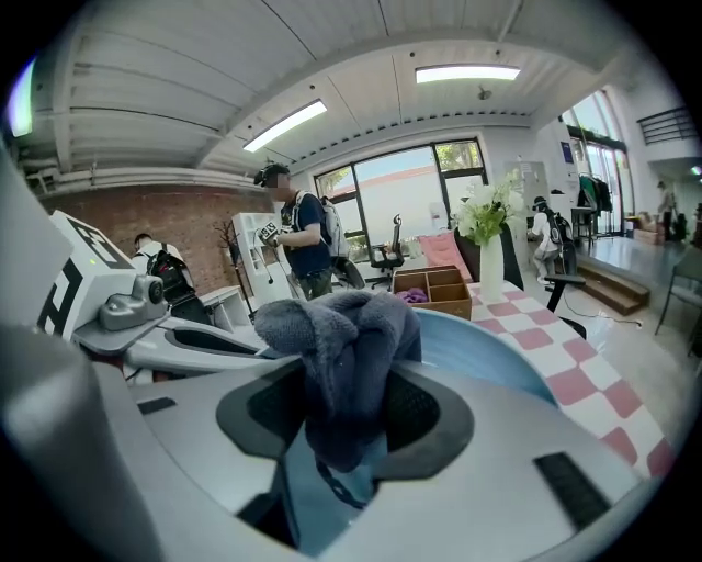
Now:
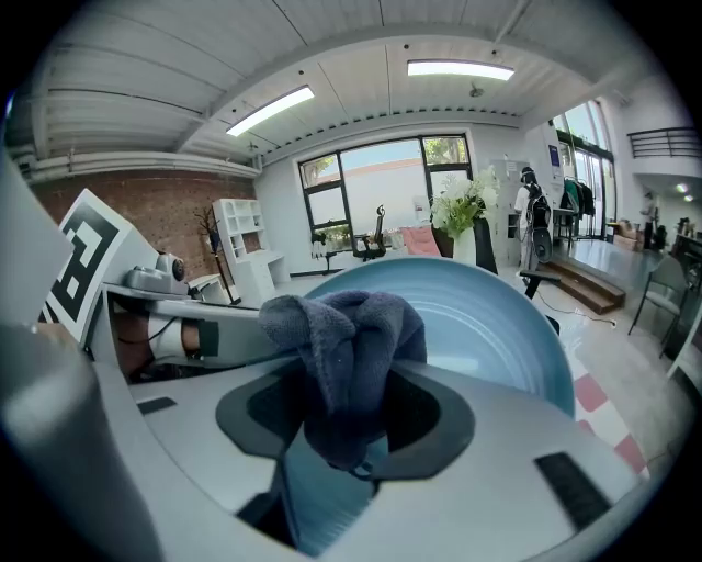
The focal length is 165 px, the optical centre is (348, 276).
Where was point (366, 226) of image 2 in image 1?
[383, 236]
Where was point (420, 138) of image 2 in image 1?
[432, 145]
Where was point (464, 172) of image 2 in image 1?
[479, 177]
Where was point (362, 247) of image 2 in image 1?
[380, 257]
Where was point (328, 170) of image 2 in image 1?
[343, 182]
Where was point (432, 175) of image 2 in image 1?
[447, 181]
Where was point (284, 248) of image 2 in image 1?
hidden
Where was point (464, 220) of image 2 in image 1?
[491, 226]
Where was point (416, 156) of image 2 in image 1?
[429, 163]
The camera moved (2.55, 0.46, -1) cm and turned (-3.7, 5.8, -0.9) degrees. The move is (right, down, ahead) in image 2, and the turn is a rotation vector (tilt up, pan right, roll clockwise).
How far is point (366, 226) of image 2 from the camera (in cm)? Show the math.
Match in image 1: (383, 236)
Lens distortion: small
Corrected for the turn = (383, 236) rotated by (3.7, -5.8, 0.9) degrees = (367, 226)
Parallax in x = 367 − 366 = 1 px, too small to triangulate
Depth ≈ 327.2 cm
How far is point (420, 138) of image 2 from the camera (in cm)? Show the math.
Match in image 1: (432, 145)
Lens distortion: too large to triangulate
Depth ≈ 246.1 cm
